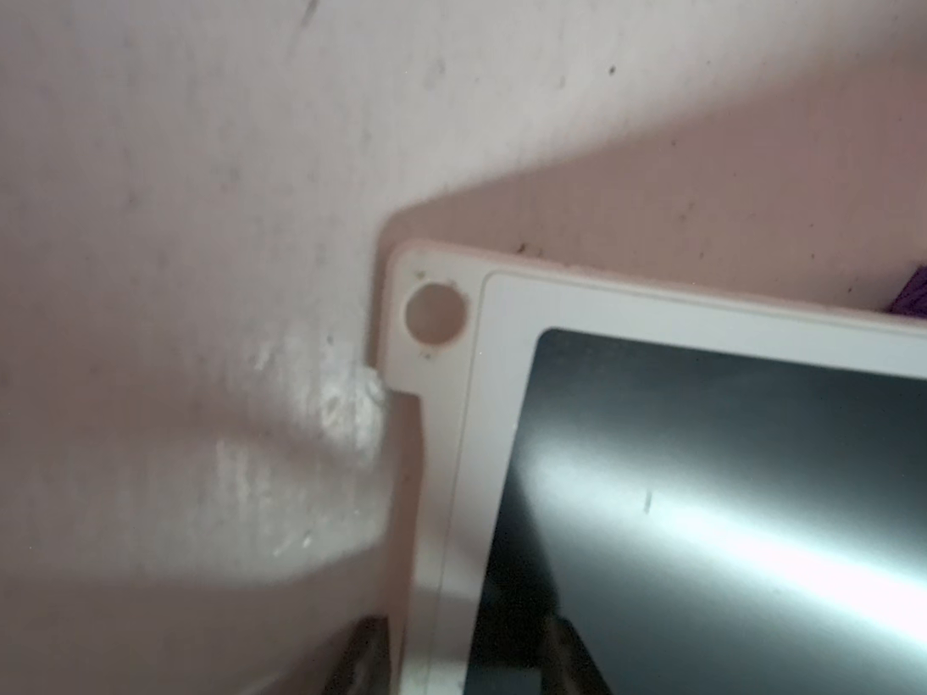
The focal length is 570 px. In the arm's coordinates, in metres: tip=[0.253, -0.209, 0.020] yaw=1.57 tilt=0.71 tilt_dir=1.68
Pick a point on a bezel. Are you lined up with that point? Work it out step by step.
Bezel: at (434, 536)
Spot straight below the gripper: (456, 653)
Error right in the picture ≈ -0.004 m
Error up in the picture ≈ 0.026 m
Picture right, in the arm's axes = (cos(yaw), sin(yaw)) = (cos(1.57), sin(1.57)) = (0.001, 1.000)
Picture up, in the arm's axes = (-sin(yaw), cos(yaw)) = (-1.000, 0.001)
Move = error right · picture right + error up · picture up = -0.004 · (0.001, 1.000) + 0.026 · (-1.000, 0.001) = (-0.026, -0.004) m
Target = tip + move = (0.253, -0.209) + (-0.026, -0.004) = (0.227, -0.213) m
Length of the move = √((-0.026)² + (-0.004)²) = 0.026 m
Lined up (within 0.02 m)? 0.026 ≥ 0.02, so no
